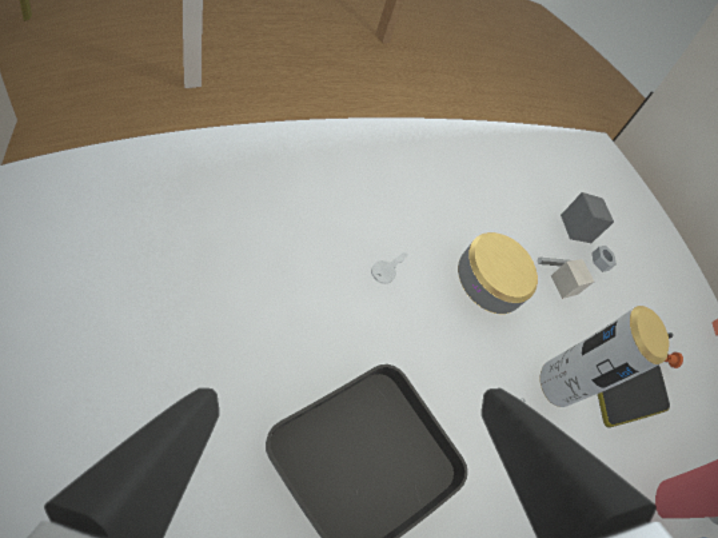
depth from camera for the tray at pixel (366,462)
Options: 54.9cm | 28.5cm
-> 28.5cm
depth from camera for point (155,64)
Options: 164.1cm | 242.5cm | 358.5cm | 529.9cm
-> 164.1cm
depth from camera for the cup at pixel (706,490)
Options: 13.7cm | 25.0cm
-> 25.0cm
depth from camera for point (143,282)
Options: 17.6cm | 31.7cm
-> 31.7cm
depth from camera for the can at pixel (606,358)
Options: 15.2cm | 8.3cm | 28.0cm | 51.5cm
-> 28.0cm
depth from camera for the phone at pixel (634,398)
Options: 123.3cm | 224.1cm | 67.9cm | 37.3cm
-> 37.3cm
